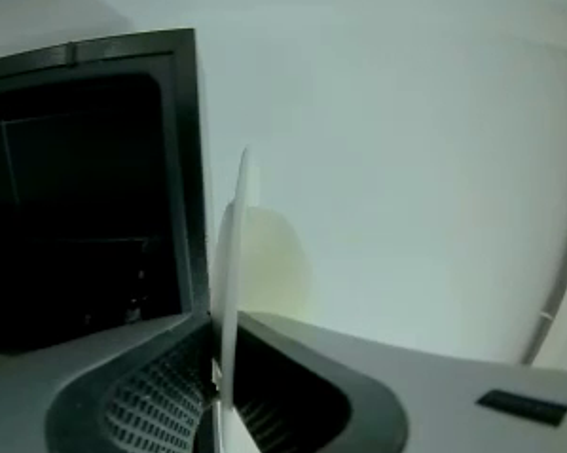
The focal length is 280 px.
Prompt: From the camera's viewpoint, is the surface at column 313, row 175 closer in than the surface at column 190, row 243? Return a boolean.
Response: False

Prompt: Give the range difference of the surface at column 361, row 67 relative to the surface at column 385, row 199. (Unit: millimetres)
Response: -199mm

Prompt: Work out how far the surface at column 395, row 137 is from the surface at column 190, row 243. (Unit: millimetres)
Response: 697mm

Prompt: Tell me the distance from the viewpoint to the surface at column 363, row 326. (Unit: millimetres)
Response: 1080mm

